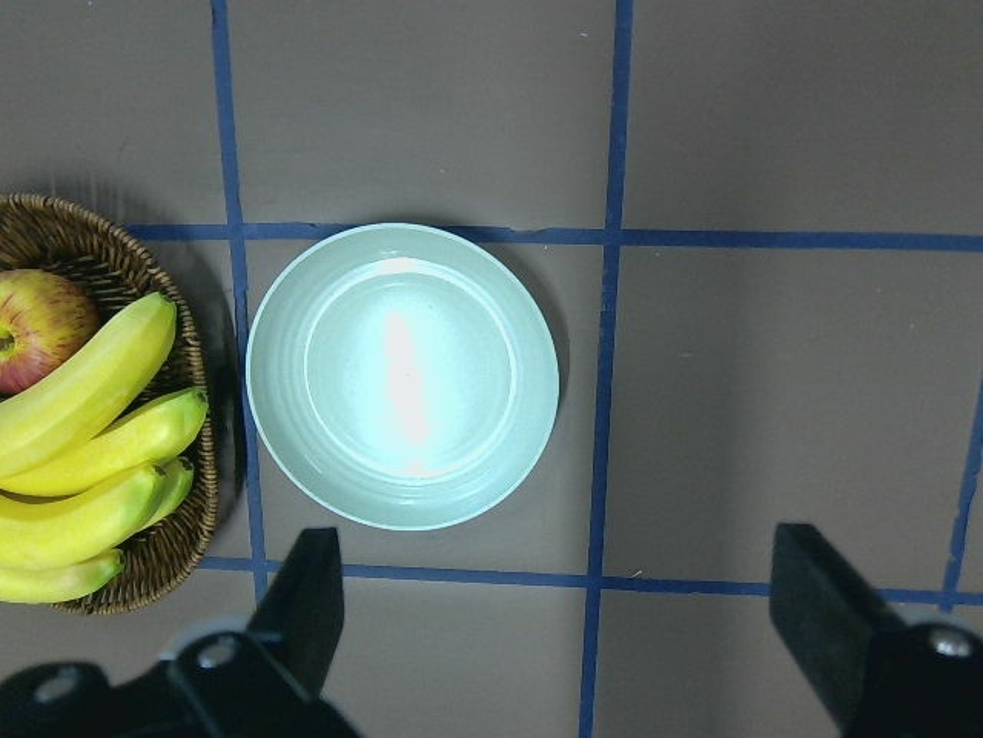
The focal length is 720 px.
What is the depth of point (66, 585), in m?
0.449
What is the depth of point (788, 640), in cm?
13.7
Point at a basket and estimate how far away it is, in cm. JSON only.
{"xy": [49, 234], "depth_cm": 44.7}
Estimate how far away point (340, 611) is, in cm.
14.3
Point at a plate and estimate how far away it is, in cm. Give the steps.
Position in the image: (404, 377)
Endpoints: (246, 376), (558, 376)
Size in the image = 558 - 246 = 312 px
Real size ≈ 19.7 cm
Depth = focal length × real size / size in the image = 720 × 19.7 / 312 = 45.5 cm
